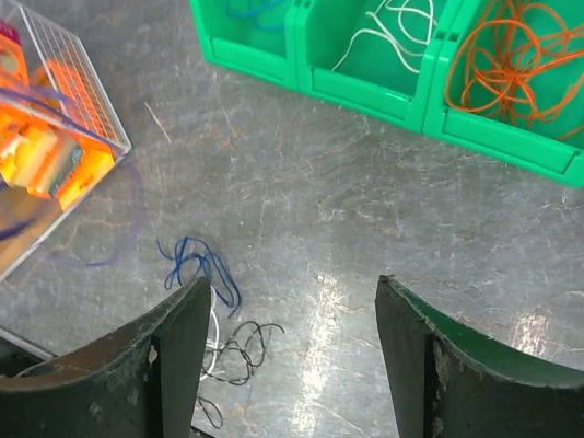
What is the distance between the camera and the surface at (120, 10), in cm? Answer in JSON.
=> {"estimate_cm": 55.8}
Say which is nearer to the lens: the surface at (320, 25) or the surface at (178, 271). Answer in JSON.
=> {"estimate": "surface at (320, 25)"}
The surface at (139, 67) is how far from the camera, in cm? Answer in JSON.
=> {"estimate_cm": 53.1}
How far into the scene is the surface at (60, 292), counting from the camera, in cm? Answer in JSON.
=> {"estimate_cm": 54.8}
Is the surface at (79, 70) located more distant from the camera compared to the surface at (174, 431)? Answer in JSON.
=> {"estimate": true}
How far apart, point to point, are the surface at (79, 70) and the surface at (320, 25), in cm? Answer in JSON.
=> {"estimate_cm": 34.1}
